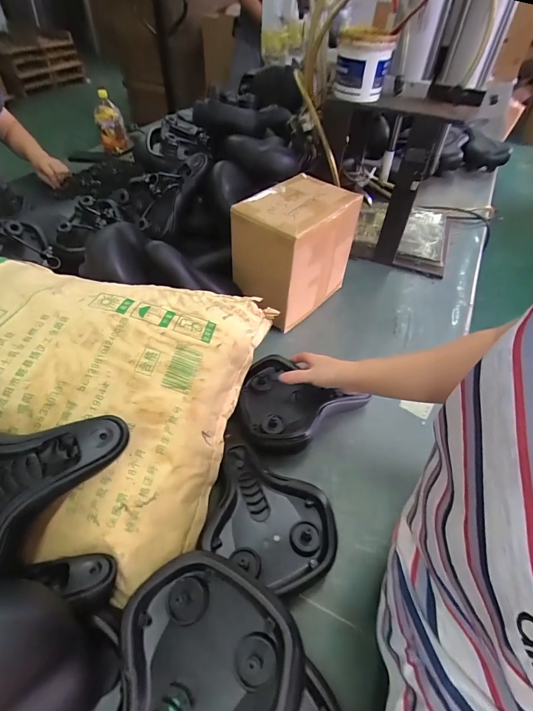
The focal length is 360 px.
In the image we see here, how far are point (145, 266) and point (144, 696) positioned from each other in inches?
23.85

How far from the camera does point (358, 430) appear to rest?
0.67 m

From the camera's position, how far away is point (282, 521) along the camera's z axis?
51.1 cm

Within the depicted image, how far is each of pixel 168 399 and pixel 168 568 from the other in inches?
7.55

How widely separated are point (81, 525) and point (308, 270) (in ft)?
1.91

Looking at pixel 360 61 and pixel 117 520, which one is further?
pixel 360 61

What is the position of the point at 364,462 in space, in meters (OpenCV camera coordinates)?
(0.170, 0.185, 0.628)

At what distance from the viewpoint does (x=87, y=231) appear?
77.9cm

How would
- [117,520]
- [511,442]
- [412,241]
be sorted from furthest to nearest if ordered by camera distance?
[412,241]
[117,520]
[511,442]

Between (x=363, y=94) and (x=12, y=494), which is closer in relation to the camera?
(x=12, y=494)

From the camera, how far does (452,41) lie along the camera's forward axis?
77.9cm

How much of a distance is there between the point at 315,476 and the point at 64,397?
1.315 feet

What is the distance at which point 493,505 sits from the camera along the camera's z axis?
19.2 centimetres

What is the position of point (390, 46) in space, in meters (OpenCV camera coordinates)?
(0.253, -0.632, 0.743)

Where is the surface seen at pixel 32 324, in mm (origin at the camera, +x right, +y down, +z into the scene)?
(-304, -40, 470)

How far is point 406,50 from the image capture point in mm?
785

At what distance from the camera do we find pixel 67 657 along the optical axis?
0.32 metres

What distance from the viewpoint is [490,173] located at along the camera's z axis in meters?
1.45

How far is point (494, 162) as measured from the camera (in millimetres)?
1440

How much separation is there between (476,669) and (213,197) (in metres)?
0.90

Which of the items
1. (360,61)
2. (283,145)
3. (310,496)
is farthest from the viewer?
(283,145)

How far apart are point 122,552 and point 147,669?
0.11 metres
